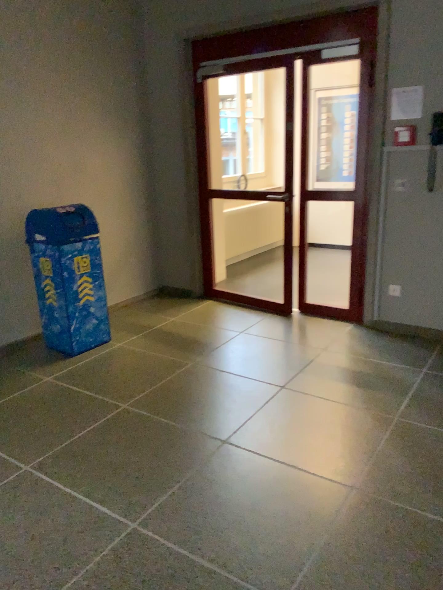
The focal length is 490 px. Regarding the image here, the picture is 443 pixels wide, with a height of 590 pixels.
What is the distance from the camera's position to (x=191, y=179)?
4.71 m

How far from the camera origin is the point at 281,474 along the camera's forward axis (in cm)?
226

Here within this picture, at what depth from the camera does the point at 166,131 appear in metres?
4.72

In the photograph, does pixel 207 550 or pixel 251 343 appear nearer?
pixel 207 550

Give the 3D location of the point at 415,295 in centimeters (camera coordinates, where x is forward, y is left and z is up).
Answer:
(376, -150, -5)

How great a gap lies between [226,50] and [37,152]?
5.95ft

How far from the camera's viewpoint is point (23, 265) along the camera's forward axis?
3.84 meters

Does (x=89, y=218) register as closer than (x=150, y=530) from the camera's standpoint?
No

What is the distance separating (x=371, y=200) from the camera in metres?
3.78

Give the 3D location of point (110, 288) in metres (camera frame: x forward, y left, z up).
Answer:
(4.62, 1.04, 0.00)

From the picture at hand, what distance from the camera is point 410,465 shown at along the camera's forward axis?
2297 millimetres

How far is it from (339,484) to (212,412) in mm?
876

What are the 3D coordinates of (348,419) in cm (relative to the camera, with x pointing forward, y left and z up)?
(268, -70, -72)

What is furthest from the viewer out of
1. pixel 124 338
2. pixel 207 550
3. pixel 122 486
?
pixel 124 338

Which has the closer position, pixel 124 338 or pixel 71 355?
pixel 71 355

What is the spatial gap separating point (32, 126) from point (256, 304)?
2417mm

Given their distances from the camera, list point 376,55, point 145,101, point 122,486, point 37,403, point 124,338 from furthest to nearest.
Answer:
point 145,101, point 124,338, point 376,55, point 37,403, point 122,486

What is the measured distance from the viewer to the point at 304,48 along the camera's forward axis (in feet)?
12.4

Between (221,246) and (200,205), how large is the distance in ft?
1.60

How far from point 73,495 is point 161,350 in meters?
1.62

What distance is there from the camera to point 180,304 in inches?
188

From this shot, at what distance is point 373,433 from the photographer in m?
2.55

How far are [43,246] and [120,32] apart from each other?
2.17 metres
